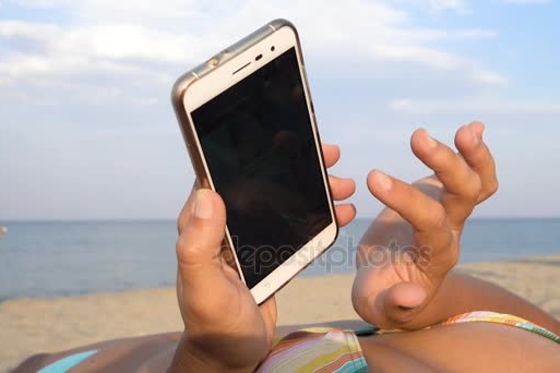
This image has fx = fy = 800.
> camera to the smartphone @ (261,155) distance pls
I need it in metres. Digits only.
0.481
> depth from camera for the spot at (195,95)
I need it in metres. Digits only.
0.439
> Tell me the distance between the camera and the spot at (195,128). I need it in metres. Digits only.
0.439
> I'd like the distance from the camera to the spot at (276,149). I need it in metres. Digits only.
0.493
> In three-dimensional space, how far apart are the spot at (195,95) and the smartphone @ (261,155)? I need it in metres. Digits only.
0.062
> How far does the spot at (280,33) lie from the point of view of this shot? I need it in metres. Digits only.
0.488
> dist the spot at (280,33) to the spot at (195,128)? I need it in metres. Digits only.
0.090
